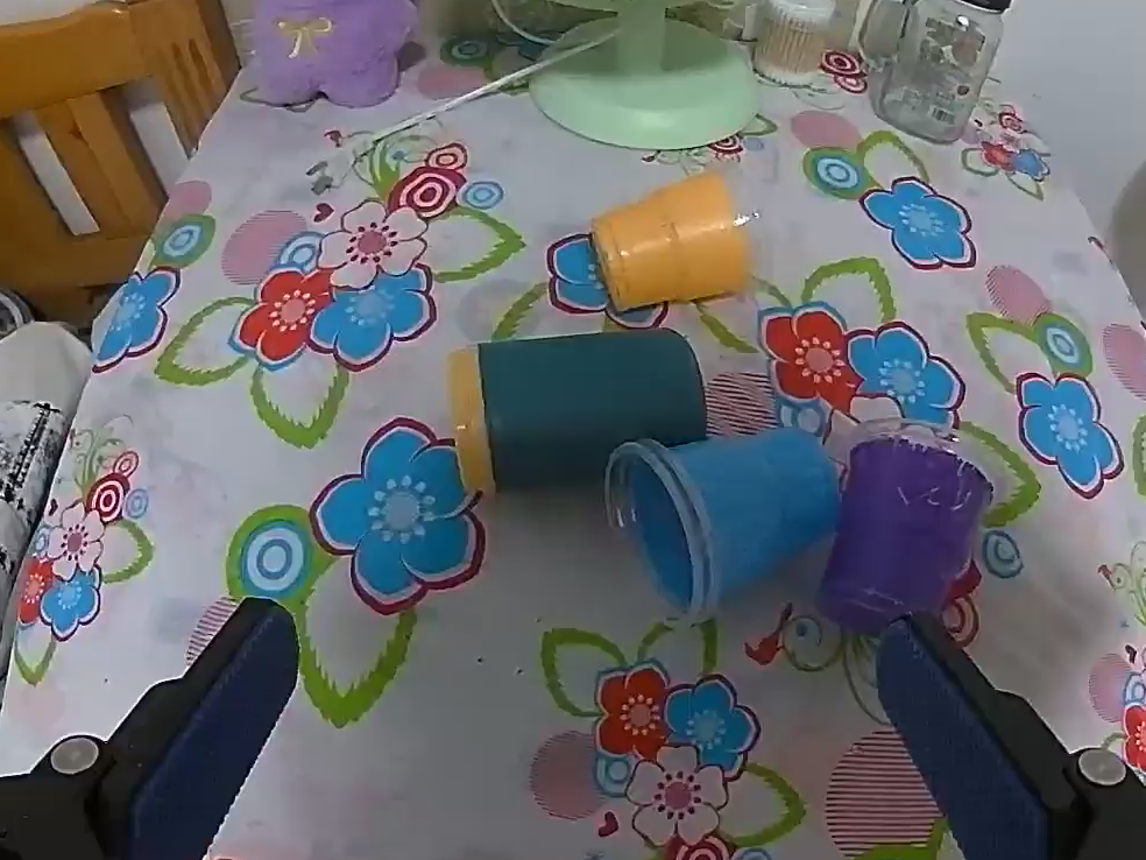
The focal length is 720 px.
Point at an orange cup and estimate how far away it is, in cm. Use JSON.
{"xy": [671, 253], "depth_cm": 35.4}
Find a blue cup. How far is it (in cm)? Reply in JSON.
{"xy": [729, 521], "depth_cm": 26.0}
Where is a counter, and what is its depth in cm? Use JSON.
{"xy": [461, 755], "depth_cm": 26.8}
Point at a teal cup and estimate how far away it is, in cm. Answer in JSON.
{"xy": [582, 404], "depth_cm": 30.1}
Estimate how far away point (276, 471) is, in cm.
33.9
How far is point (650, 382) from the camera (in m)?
0.31
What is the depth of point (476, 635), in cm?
29.7
